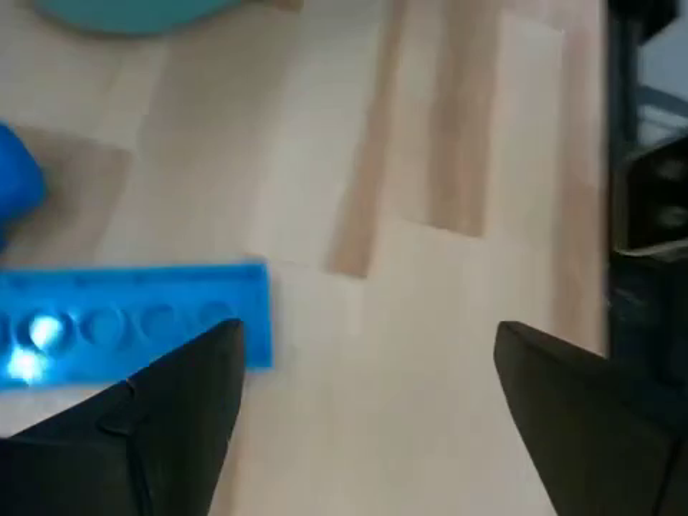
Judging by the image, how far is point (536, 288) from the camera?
0.185 metres

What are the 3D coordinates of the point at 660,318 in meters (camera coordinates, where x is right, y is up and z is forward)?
(0.118, -0.023, 0.173)

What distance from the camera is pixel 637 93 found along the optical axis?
22.2 cm

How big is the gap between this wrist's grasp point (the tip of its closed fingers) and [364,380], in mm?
54

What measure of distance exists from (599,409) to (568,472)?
0.016 meters

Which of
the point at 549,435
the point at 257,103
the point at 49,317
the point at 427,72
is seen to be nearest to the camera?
the point at 549,435

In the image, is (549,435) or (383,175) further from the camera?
(383,175)

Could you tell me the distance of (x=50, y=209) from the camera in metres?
0.147

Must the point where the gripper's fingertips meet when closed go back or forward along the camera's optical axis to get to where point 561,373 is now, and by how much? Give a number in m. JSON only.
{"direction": "back", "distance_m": 0.028}

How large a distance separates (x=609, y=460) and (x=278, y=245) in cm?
11.7

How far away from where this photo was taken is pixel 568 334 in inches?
7.20

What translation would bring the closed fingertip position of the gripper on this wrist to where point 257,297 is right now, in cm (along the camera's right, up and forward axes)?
(-3.5, 0.8, 3.5)

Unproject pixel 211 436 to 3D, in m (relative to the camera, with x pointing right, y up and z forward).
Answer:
(-0.024, -0.032, 0.083)

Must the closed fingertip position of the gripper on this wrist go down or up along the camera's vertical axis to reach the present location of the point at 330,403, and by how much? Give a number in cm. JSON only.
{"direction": "down", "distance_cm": 2.8}

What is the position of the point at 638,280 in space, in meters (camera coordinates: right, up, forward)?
(0.114, -0.009, 0.181)

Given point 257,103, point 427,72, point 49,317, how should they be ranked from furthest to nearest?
point 427,72, point 257,103, point 49,317

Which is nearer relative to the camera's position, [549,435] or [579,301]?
[549,435]

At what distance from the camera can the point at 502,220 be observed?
189mm

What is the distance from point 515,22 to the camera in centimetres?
21.7

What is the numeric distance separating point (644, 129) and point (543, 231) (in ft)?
0.256

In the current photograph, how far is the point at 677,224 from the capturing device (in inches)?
6.36

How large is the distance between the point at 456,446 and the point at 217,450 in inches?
4.02

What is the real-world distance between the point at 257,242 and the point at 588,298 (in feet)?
0.441

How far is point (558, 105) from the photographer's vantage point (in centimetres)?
21.1

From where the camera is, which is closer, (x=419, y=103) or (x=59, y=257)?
(x=59, y=257)

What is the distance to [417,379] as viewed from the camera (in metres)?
0.163

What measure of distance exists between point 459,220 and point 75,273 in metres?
0.135
